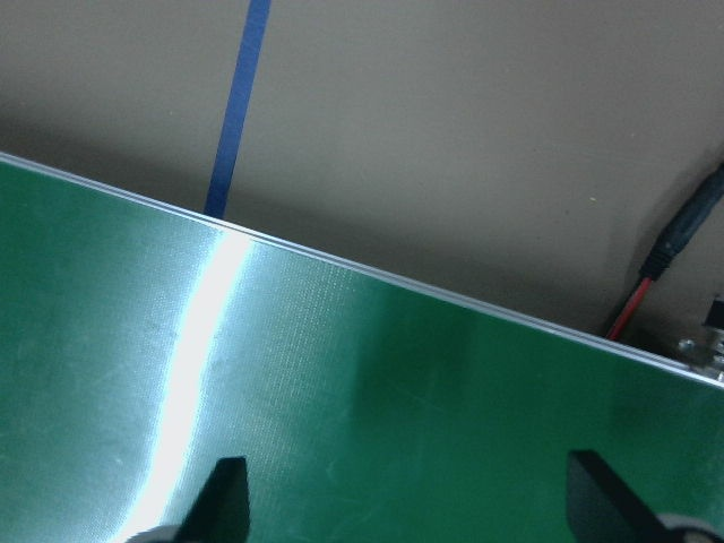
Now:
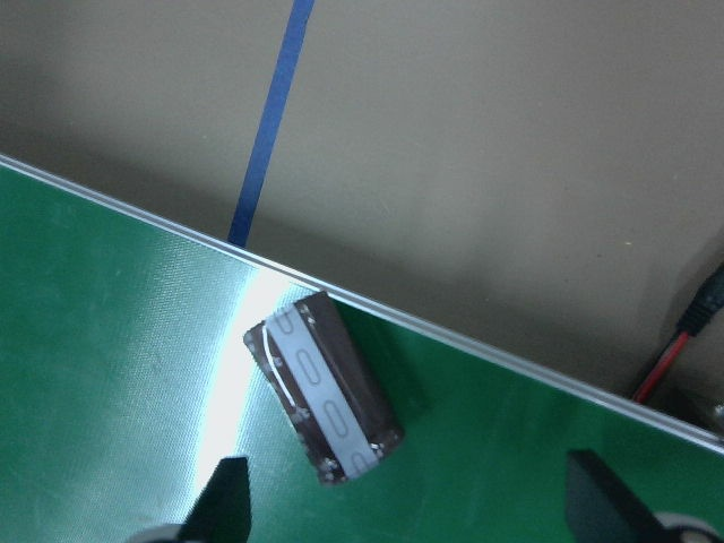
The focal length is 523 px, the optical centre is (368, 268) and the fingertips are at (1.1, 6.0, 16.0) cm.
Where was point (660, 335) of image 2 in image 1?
[625, 282]
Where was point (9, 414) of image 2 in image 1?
[7, 397]
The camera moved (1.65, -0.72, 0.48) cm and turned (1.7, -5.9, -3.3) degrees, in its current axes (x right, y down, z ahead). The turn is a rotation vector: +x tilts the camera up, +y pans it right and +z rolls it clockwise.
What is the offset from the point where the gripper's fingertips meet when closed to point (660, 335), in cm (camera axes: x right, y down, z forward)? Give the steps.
Match in image 1: (625, 282)
Lens distortion: small
Without the rotation = (625, 282) rotated by (-1.7, 5.9, 3.3) degrees = (694, 316)
Disparity in x = 694 - 660 = 34 px
Pixels from centre = 694 - 368 = 326 px
Depth = (focal length * move right - pixels from centre * move ahead) / disparity = (523 * 1.65 - 326 * 0.48) / 34 = (862.95 - 156.48) / 34 = 706.47 / 34 = 20.8 cm
Right of the camera = (x - centre x) * depth / focal length = (660 - 368) * 20.8 / 523 = 11.6 cm
Down from the camera = (y - centre y) * depth / focal length = (335 - 268) * 20.8 / 523 = 2.7 cm
From the fingertips = (right, down, depth) - fingertips = (11.6, 2.7, 20.8) - (1.1, 6.0, 16.0) = (10.5, -3.3, 4.8) cm
Between the fingers? no
